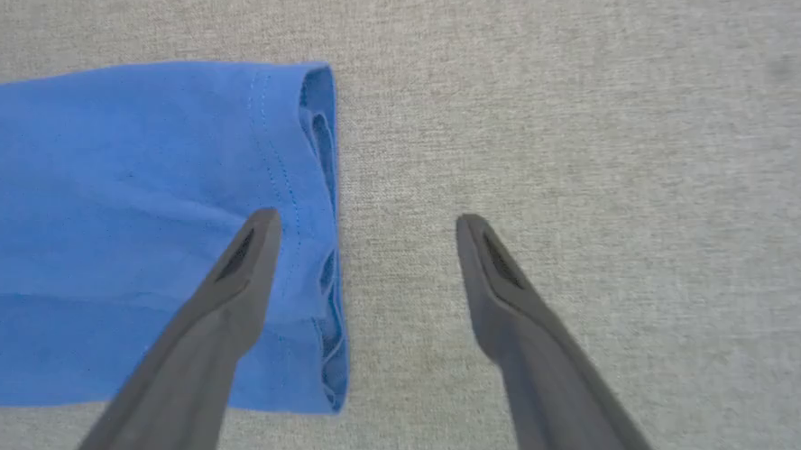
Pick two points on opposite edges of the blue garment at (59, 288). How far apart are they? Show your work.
Actual span ≈ 13.2 cm
Endpoints: (59, 77), (59, 403)
Span in the image = 403 - 77 = 326 px
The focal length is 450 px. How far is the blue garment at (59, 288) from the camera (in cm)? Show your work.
Depth = focal length * actual span / span in the image = 450 * 13.2 / 326 = 18.2 cm
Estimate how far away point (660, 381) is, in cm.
14.2
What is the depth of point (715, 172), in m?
0.143
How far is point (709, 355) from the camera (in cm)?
14.0
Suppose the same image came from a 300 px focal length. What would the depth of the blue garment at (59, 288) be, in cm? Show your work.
Depth = focal length * actual span / span in the image = 300 * 13.2 / 326 = 12.1 cm
